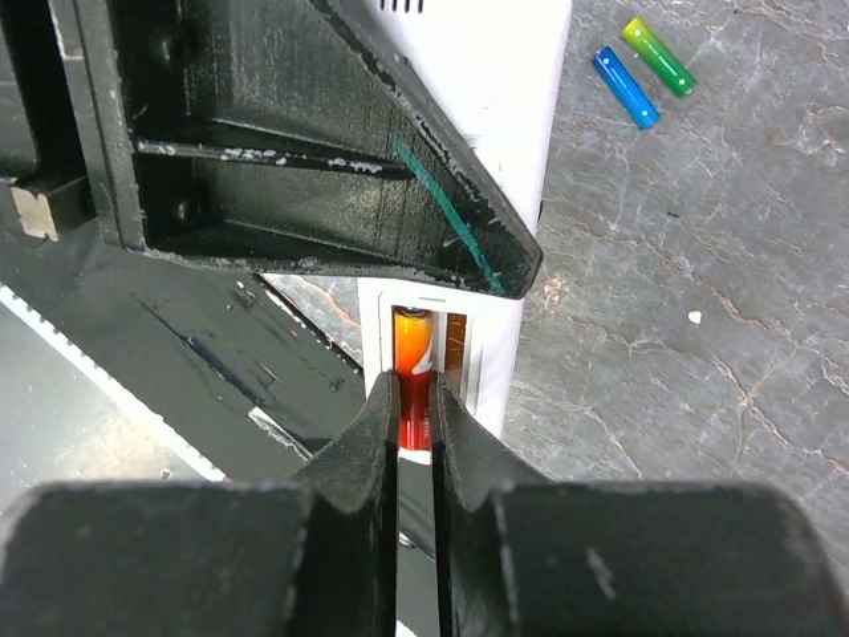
With 94 millimeters more along my pointing direction, would I still be short of the blue battery @ [622, 86]? -> yes
For the blue battery @ [622, 86], what's the left/right correction for the gripper? -> 100 millimeters to the right
how far to the green-yellow battery @ [661, 57] from the fingertips -> 202 millimeters
Work out how far the orange battery @ [413, 348] is from the camera's viewpoint. -> 140 millimeters
